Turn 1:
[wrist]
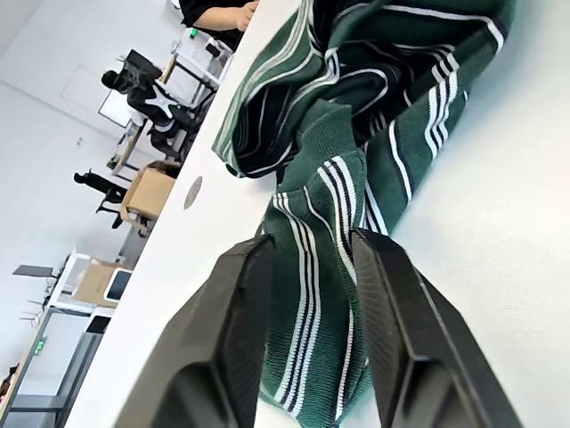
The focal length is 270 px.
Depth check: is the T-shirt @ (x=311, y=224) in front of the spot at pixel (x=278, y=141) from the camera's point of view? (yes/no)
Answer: yes
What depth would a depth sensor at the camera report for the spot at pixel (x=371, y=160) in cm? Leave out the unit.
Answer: 14
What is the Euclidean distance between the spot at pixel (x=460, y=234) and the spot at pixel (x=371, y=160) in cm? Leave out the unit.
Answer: 6
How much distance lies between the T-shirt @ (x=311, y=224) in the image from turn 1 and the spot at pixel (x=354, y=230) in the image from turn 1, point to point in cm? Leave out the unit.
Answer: 4
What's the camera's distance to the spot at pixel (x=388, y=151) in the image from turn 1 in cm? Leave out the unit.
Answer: 14
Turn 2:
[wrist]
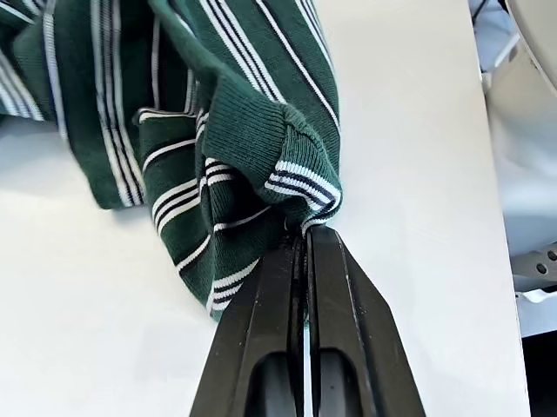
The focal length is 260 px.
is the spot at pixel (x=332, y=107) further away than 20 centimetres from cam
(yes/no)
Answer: no
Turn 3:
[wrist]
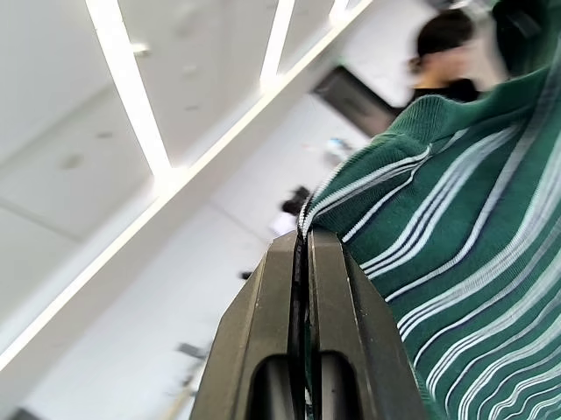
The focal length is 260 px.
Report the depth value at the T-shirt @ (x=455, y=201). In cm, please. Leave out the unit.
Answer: 11
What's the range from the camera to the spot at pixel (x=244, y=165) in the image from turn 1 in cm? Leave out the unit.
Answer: 23
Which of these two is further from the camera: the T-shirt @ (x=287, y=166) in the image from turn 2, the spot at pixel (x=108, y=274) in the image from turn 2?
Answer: spot at pixel (x=108, y=274) in the image from turn 2
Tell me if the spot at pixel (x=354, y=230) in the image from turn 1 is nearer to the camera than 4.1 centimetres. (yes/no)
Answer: no
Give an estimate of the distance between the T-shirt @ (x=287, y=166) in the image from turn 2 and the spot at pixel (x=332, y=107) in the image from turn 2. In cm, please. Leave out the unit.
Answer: 6
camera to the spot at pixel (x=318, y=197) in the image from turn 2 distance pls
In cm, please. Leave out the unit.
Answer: 9
